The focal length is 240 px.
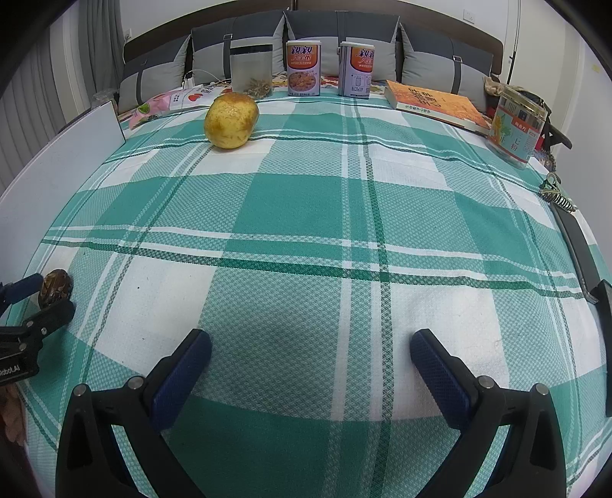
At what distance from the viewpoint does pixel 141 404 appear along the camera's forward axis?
50 mm

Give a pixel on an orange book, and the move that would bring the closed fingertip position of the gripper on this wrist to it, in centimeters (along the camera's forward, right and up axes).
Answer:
(436, 105), offset (19.3, 23.9, 33.5)

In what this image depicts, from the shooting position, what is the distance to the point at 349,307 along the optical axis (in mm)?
121

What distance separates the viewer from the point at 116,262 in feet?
0.45

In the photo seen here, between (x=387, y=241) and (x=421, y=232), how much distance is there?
0.03m

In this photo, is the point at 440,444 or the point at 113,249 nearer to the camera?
the point at 440,444

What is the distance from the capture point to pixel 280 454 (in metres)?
0.08

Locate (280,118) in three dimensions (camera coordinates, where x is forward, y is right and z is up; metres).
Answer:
(0.282, -0.040, 0.201)

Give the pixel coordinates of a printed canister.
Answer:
(516, 126)

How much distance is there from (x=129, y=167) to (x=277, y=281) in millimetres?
284

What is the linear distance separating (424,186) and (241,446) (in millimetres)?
227

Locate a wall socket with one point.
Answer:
(469,15)

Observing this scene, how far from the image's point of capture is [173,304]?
0.12 m

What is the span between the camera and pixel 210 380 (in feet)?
0.32

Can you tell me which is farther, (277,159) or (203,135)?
(203,135)

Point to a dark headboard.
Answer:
(451, 27)

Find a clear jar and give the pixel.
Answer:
(252,71)

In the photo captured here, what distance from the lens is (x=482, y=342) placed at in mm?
104

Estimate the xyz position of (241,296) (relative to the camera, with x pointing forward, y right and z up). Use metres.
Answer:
(0.125, -0.037, -0.018)

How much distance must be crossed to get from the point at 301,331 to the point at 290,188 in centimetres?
11.5

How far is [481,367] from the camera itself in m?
0.10

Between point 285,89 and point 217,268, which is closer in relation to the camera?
point 217,268
